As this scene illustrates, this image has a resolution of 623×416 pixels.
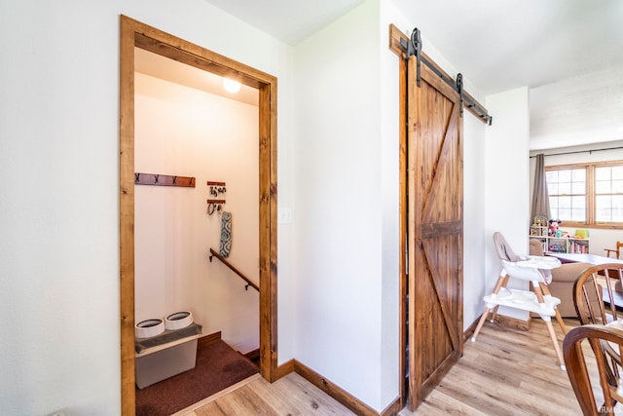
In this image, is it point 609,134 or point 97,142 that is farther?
point 609,134

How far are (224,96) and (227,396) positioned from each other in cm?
272

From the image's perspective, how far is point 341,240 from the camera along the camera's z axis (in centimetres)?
181

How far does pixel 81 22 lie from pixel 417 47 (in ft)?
5.91

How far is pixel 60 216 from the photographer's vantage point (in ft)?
4.04

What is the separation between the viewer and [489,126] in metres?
3.16

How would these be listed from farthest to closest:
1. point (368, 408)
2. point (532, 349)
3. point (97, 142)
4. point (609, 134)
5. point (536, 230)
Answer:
point (536, 230) > point (609, 134) > point (532, 349) > point (368, 408) > point (97, 142)

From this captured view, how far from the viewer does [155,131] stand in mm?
2539

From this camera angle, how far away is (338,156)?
5.97ft

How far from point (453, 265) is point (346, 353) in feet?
3.74

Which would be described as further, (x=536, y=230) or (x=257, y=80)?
(x=536, y=230)

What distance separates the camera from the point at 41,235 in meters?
1.19

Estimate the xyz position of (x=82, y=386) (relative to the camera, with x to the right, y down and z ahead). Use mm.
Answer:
(-1051, 817, 1269)

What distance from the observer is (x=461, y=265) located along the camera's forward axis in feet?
7.77

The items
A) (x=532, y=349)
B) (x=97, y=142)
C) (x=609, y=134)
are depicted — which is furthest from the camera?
(x=609, y=134)

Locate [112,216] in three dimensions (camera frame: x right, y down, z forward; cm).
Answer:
(-97, 4, 135)

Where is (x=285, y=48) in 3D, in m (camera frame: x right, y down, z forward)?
(-0.20, -1.21, 2.10)

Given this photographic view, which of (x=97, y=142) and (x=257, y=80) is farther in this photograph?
(x=257, y=80)

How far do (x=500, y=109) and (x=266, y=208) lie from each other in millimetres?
2888

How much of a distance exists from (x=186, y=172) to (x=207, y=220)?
0.52 metres

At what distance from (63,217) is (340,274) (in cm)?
147

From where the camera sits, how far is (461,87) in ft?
7.78

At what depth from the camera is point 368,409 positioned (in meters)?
1.63
